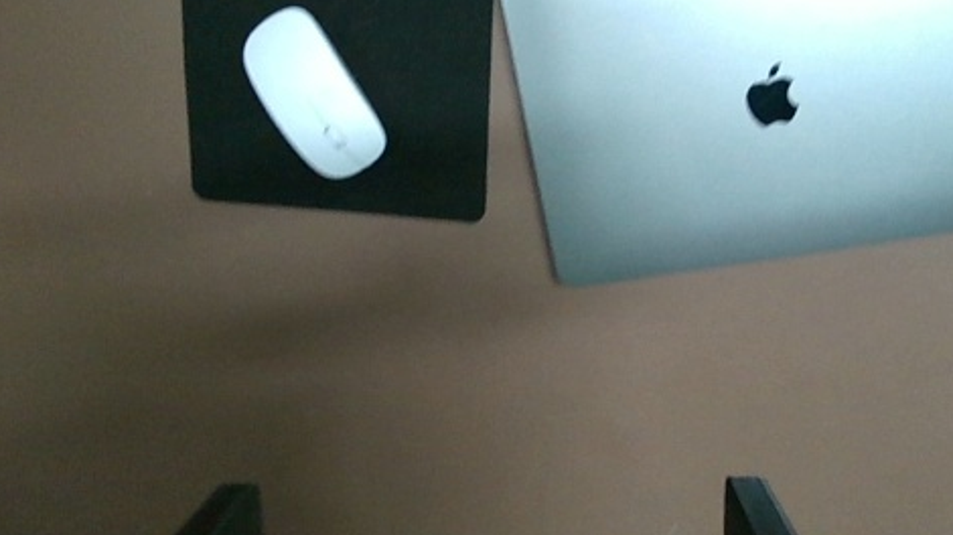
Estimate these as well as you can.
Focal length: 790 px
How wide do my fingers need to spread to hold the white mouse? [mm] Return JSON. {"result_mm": 56}
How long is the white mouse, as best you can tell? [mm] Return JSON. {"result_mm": 112}
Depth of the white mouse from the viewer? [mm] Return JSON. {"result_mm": 496}
